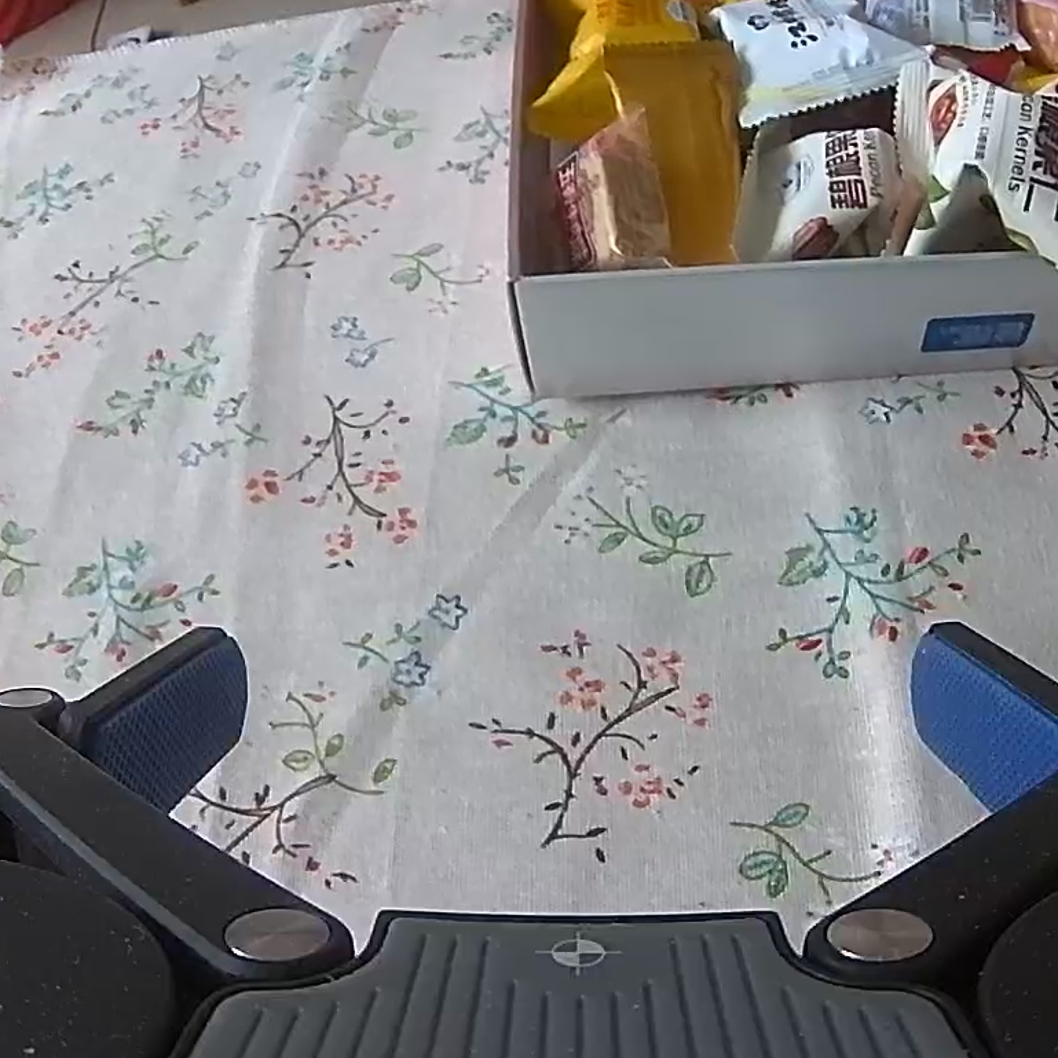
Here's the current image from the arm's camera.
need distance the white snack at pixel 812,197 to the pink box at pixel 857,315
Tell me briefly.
Roughly 34 millimeters in a straight line.
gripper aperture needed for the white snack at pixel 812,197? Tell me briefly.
Probably around 41 millimeters.
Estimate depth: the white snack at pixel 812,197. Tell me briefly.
Roughly 267 millimeters.
